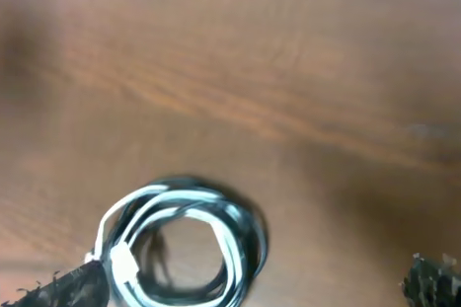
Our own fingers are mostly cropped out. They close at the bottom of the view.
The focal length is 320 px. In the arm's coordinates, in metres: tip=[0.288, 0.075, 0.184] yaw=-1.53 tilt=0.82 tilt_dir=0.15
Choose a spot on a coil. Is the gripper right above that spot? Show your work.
Coil: at (180, 258)
Where the gripper would land: (275, 302)
Gap right in the image ≈ -0.086 m
Gap up in the image ≈ 0.037 m
Image right, in the arm's axes = (cos(yaw), sin(yaw)) = (cos(-1.53), sin(-1.53)) = (0.041, -0.999)
Image up, in the arm's axes = (-sin(yaw), cos(yaw)) = (0.999, 0.041)
Move = gap right × image right + gap up × image up = -0.086 × (0.041, -0.999) + 0.037 × (0.999, 0.041) = (0.033, 0.087) m
Goal = tip + move = (0.288, 0.075) + (0.033, 0.087) = (0.321, 0.162) m
Distance to move = √(0.033² + 0.087²) = 0.093 m
Lined up (within 0.02 m)? 0.093 ≥ 0.02, so no
